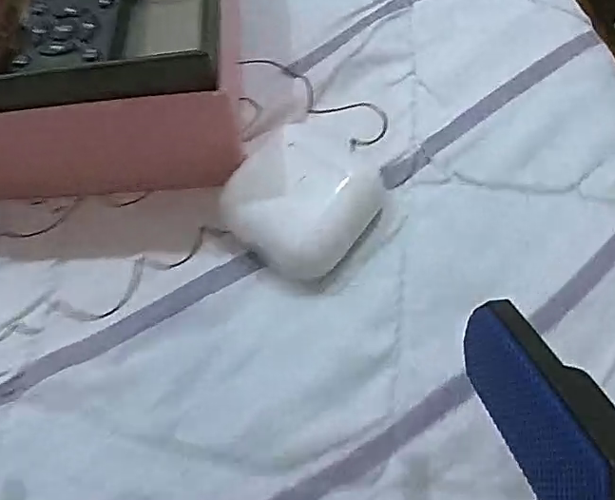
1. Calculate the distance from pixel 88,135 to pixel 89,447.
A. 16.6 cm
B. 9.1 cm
B
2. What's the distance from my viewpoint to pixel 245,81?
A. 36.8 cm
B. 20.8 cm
B
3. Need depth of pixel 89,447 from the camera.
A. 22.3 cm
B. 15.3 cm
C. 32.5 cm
B
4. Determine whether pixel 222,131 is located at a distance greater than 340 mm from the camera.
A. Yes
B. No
B
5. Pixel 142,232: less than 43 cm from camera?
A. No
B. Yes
B
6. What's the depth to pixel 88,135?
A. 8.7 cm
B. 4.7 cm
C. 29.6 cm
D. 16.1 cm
D
